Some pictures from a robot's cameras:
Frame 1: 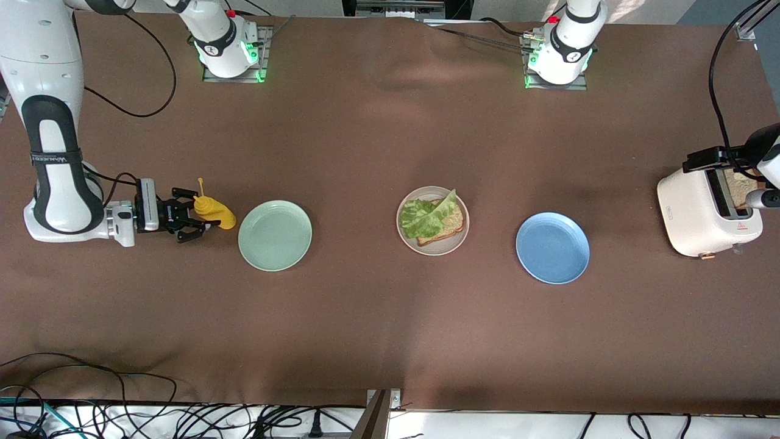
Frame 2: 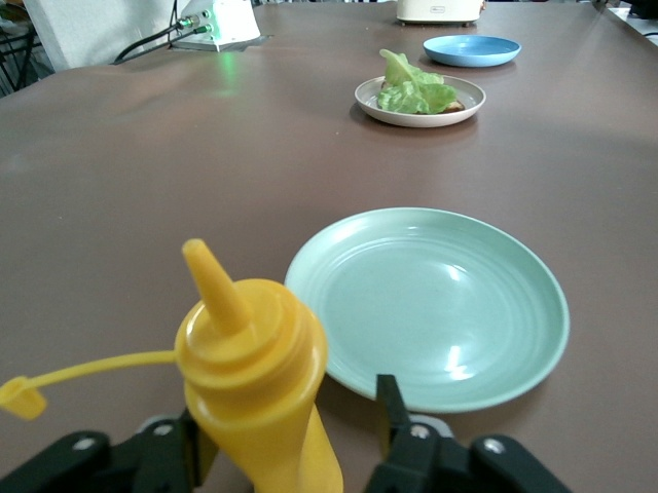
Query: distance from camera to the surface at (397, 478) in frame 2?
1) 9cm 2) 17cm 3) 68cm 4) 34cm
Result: 1
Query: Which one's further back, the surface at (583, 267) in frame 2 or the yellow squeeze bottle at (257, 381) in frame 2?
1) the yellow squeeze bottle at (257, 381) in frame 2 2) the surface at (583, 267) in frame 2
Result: 2
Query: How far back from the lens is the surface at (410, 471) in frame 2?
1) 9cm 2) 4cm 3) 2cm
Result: 1
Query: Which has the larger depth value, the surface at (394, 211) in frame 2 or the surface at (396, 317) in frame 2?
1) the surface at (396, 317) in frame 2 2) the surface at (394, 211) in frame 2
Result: 2
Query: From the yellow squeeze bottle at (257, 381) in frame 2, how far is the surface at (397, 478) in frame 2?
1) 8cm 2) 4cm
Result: 2
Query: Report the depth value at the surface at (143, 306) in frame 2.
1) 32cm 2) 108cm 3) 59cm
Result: 1
